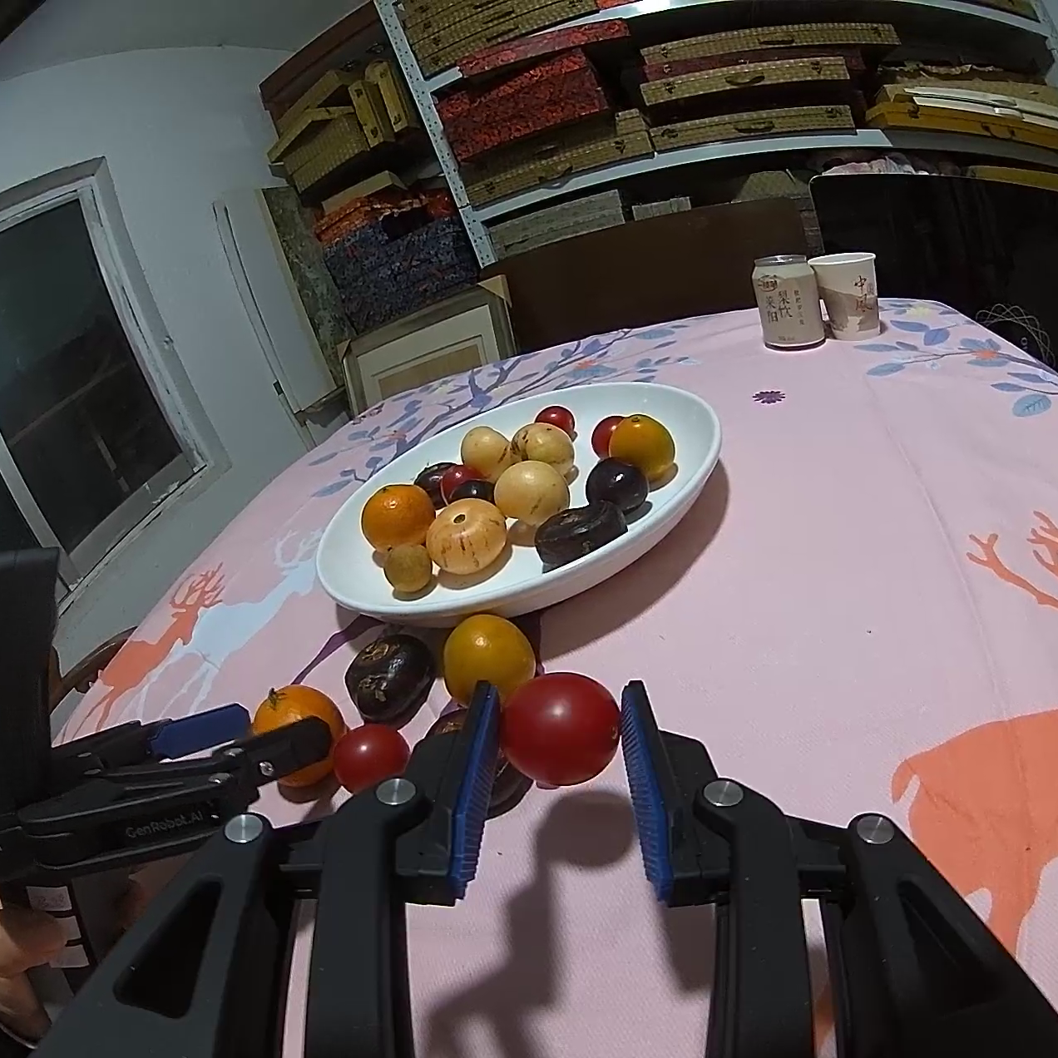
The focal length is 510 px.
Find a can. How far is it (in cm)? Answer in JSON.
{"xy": [782, 279], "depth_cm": 39.3}
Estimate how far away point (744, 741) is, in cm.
15.7
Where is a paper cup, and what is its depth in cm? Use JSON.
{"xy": [847, 279], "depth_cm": 37.4}
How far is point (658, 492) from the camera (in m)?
0.279
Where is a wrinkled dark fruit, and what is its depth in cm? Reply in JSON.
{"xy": [389, 677], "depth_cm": 21.0}
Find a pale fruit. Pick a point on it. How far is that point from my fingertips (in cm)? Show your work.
Where the fingertips would meet: pixel (566, 708), depth ~ 12.9 cm
Pale fruit: pixel (532, 490), depth ~ 26.5 cm
Forward = object depth - fingertip depth = 26.5 - 12.9 = 13.6 cm
Right of the fingertips ~ -1.6 cm
Down from the fingertips ~ -7.7 cm
Distance = sqrt(forward**2 + right**2 + down**2) = sqrt(13.6**2 + (-1.6)**2 + (-7.7)**2) = 15.7 cm
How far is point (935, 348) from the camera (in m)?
0.343
